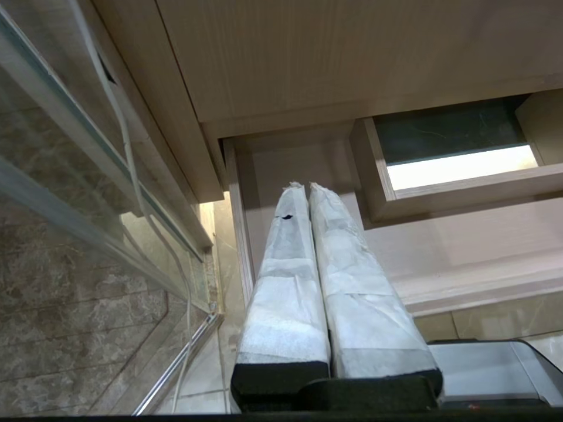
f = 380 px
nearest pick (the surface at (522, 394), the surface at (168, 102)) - the surface at (168, 102)
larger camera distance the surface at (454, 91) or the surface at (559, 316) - the surface at (559, 316)
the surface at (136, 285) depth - 87.7 centimeters
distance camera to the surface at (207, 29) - 38.9 centimeters
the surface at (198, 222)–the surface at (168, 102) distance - 32.0 centimeters
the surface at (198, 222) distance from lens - 75.5 centimeters
